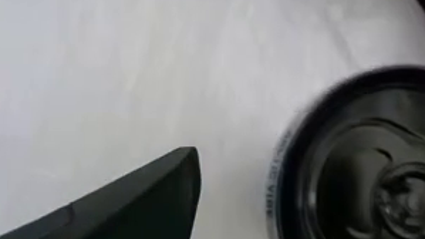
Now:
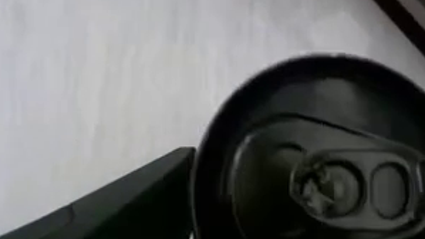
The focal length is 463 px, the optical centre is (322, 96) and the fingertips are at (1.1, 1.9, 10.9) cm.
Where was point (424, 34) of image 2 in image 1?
out of view
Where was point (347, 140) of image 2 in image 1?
out of view
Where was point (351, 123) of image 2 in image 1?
out of view
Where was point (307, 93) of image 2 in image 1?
[401, 102]
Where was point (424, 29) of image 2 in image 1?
out of view
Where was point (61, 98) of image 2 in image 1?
[105, 53]
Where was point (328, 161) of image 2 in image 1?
[413, 173]
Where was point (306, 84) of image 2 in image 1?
[401, 94]
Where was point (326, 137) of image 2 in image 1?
[414, 149]
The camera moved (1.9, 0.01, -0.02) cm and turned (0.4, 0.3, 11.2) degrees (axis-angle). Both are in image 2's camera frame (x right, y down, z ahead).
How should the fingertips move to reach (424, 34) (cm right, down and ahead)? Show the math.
In image 1: out of view, so can't triangulate
Depth by eye ~ 25.9 cm
Right of the camera = (x - centre x) * depth / focal length = (424 - 322) * 25.9 / 463 = 5.7 cm
Down from the camera = (y - centre y) * depth / focal length = (34 - 96) * 25.9 / 463 = -3.5 cm
From the fingertips = (right, down, depth) - fingertips = (5.7, -3.5, 25.9) - (1.1, 1.9, 10.9) = (4.6, -5.4, 15.0) cm
Would closing now pinch that exact spot? no
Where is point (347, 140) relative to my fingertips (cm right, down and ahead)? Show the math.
In image 1: out of view, so can't triangulate
Depth by eye ~ 9.2 cm
Right of the camera = (x - centre x) * depth / focal length = (347 - 322) * 9.2 / 463 = 0.5 cm
Down from the camera = (y - centre y) * depth / focal length = (140 - 96) * 9.2 / 463 = 0.9 cm
From the fingertips = (right, down, depth) - fingertips = (0.5, 0.9, 9.2) - (1.1, 1.9, 10.9) = (-0.6, -1.0, -1.7) cm
Would closing now pinch that exact spot? maybe
